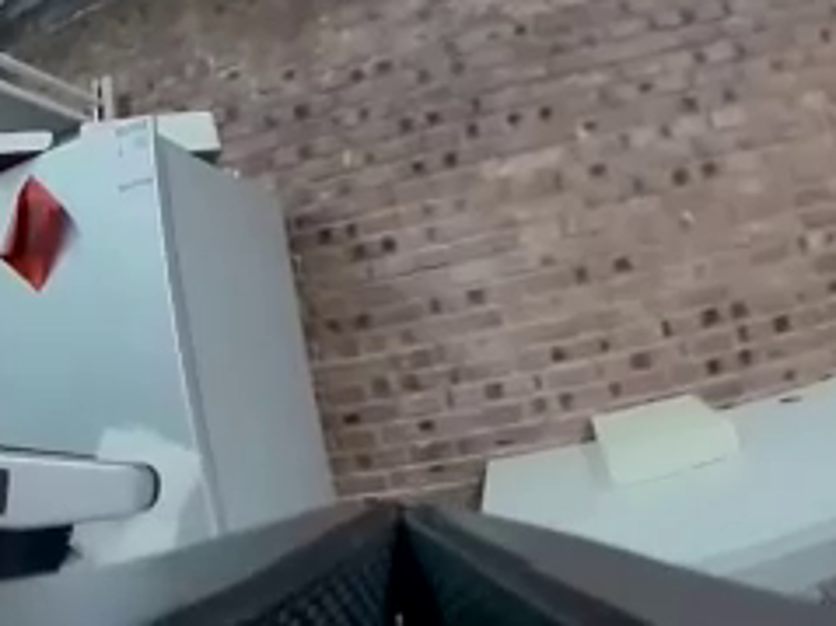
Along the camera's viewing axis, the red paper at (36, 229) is 783 millimeters out.
